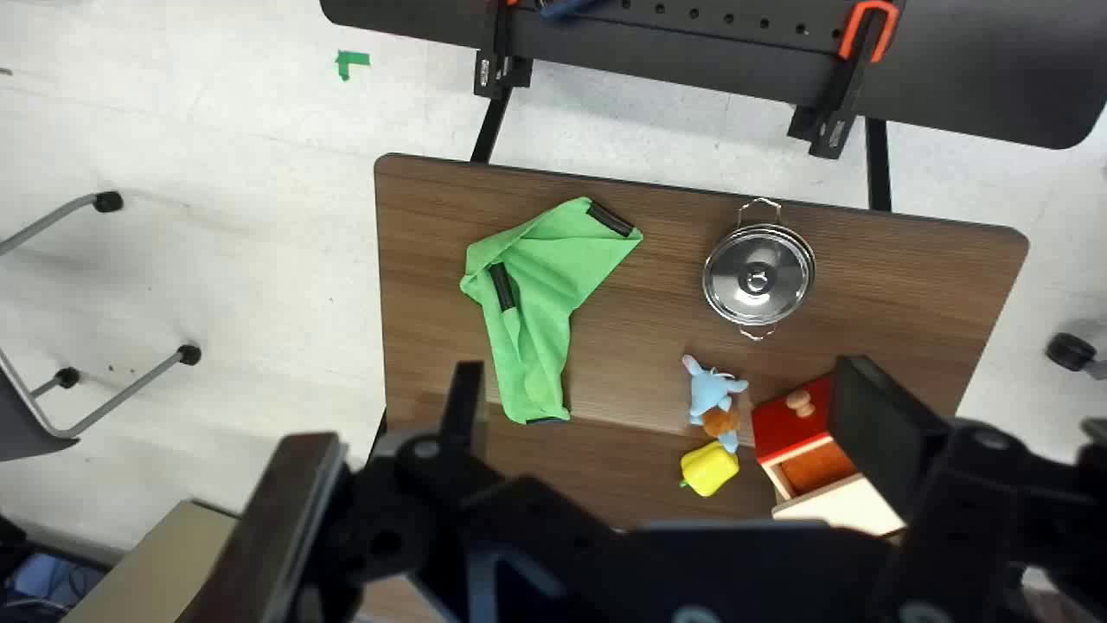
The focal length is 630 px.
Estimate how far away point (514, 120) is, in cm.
130.8
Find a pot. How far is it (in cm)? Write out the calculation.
Position in the image: (758, 266)
Endpoints: (720, 315), (791, 230)
Size in pixels = sqrt((791 - 720)^2 + (315 - 230)^2) = 111 px
True size ≈ 10.3 cm
Depth = focal length * true size / size in pixels = 630 * 10.3 / 111 = 58.5 cm
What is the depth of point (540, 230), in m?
0.65
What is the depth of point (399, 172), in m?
0.66
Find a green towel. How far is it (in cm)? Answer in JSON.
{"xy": [551, 258], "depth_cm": 66.5}
